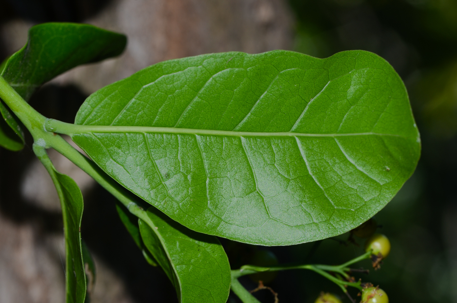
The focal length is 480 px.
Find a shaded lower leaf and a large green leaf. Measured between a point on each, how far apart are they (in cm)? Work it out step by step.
Shaded lower leaf: pixel (134, 232), depth ≈ 13.4 cm
Large green leaf: pixel (258, 141), depth ≈ 11.1 cm
Gap in the image plane ≈ 4.2 cm
Depth gap = 13.4 − 11.1 = 2.3 cm
Total distance = √(gap in the image plane² + depth gap²) = √(4.2² + 2.3²) = 4.8 cm
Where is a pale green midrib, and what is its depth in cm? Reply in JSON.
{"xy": [172, 130], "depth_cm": 11.2}
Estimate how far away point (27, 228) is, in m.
0.199
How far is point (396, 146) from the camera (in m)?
0.105
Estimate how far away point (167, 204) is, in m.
0.109
